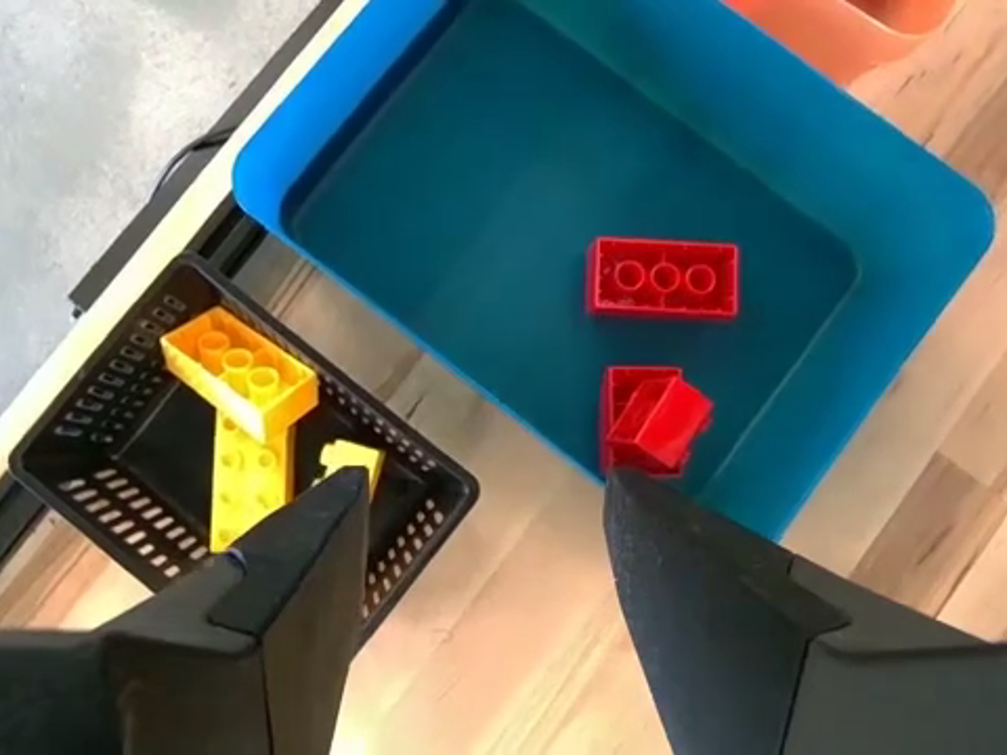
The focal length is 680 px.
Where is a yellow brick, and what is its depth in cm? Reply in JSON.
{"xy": [225, 359], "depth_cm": 29.1}
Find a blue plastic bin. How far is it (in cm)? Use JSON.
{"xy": [500, 128], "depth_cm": 33.4}
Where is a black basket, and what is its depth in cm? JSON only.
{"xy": [112, 458], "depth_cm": 31.3}
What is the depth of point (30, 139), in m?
1.219
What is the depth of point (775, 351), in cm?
32.8
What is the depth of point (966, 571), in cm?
32.0
